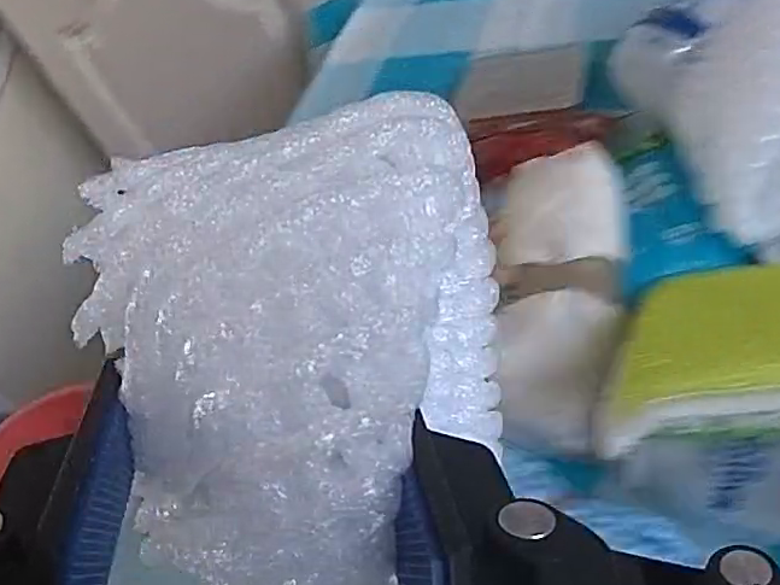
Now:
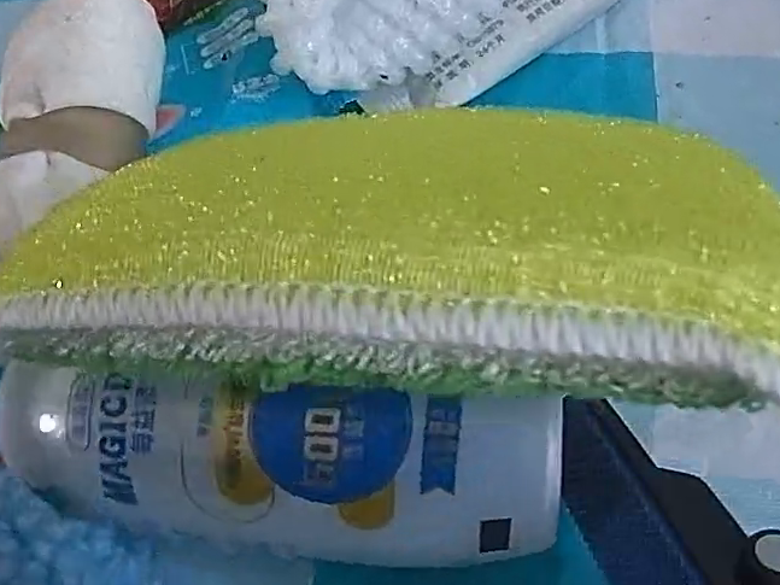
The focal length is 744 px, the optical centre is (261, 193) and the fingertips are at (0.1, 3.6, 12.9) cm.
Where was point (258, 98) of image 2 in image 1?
[684, 242]
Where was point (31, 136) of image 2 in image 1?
[552, 278]
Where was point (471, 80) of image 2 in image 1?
out of view
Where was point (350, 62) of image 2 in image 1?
[763, 224]
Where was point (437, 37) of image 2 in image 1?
out of view
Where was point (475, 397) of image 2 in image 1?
out of view
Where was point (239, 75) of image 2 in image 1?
[666, 222]
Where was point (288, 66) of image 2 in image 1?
[723, 228]
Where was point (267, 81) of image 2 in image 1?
[689, 229]
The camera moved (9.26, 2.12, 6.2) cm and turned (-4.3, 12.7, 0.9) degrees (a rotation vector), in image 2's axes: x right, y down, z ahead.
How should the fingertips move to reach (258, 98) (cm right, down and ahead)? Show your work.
Same point in image 1: (684, 242)
Lens distortion: too large to triangulate
Depth ≈ 19.0 cm
Right of the camera = (x - centre x) * depth / focal length = (258 - 261) * 19.0 / 744 = -0.1 cm
Down from the camera = (y - centre y) * depth / focal length = (98 - 193) * 19.0 / 744 = -2.4 cm
From the fingertips = (right, down, depth) - fingertips = (-0.1, -2.4, 19.0) - (0.1, 3.6, 12.9) = (-0.2, -6.0, 6.1) cm
If I closed now, would that point be between the fingertips? no
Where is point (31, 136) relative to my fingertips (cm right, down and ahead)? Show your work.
Same point in image 1: (552, 278)
Lens distortion: too large to triangulate
Depth ≈ 16.5 cm
Right of the camera ≈ -5.3 cm
Down from the camera ≈ -1.3 cm
From the fingertips = (right, down, depth) - fingertips = (-5.3, -1.3, 16.5) - (0.1, 3.6, 12.9) = (-5.4, -4.9, 3.6) cm
If I closed now, would that point be between the fingertips? no
